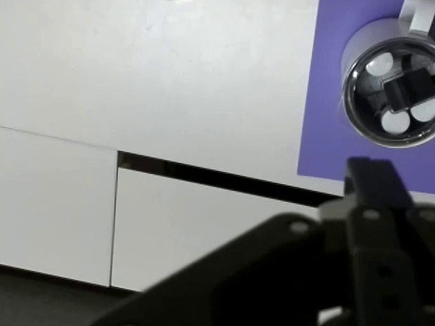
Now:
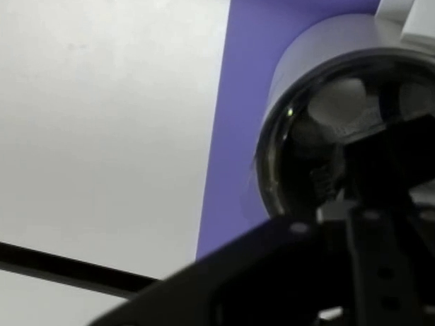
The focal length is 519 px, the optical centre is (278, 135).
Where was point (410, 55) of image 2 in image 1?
[413, 40]
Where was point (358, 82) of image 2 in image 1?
[388, 54]
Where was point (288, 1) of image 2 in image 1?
[350, 12]
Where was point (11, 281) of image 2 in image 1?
[187, 188]
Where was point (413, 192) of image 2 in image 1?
[417, 105]
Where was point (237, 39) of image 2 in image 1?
[321, 35]
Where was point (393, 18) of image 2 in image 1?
[407, 20]
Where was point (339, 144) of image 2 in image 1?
[382, 83]
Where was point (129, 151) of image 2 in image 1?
[259, 104]
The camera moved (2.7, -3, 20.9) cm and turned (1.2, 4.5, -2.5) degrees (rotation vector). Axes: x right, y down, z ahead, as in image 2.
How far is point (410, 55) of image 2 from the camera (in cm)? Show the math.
Same point in image 1: (413, 40)
Lens distortion: small
Without the rotation = (413, 40) rotated by (-1.2, -4.5, 2.5) degrees = (374, 58)
Disparity in x = 374 − 410 = -36 px
Pixels from centre = 374 − 278 = 96 px
Depth = (focal length × move right − pixels from centre × move ahead) ÷ disparity = (519 × 2.7 − 96 × 20.9) ÷ (-36) = (1401.3 − 2006.4) ÷ (-36) = -605.1 ÷ (-36) = 16.8 cm
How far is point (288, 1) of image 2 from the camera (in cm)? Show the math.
Same point in image 1: (350, 12)
Lens distortion: small
Without the rotation = (350, 12) rotated by (-1.2, -4.5, 2.5) degrees = (314, 27)
Disparity in x = 314 − 288 = 26 px
Pixels from centre = 314 − 278 = 36 px
Depth = (focal length × move right − pixels from centre × move ahead) ÷ disparity = (519 × 2.7 − 36 × 20.9) ÷ 26 = (1401.3 − 752.4) ÷ 26 = 648.9 ÷ 26 = 25.0 cm
